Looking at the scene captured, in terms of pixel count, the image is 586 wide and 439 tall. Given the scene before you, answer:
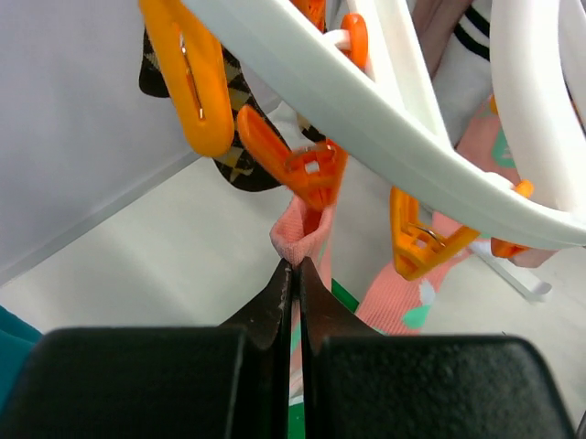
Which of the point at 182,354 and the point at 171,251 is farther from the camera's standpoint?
the point at 171,251

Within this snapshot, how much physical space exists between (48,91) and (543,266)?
766 mm

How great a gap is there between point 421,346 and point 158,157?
663 mm

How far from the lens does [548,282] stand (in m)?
0.58

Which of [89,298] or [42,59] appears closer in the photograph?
[42,59]

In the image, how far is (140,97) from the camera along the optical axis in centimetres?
53.2

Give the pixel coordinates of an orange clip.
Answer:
[307,168]

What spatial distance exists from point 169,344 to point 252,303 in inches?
2.56

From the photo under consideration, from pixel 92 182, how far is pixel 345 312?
0.58 meters

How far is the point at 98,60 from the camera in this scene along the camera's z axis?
0.45 m

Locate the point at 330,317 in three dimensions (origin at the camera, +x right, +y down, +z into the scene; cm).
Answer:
(0.8, 2.4, 8.7)

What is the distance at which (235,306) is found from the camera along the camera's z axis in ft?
1.72

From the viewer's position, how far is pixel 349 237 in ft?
1.95

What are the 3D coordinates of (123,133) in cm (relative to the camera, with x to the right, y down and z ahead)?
(-27.0, -13.4, 54.9)

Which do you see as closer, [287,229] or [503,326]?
[287,229]

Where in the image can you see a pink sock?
(302, 233)

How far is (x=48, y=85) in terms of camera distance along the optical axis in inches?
16.88

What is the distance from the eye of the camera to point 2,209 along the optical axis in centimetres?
48.1

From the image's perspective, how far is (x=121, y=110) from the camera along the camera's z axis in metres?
0.52
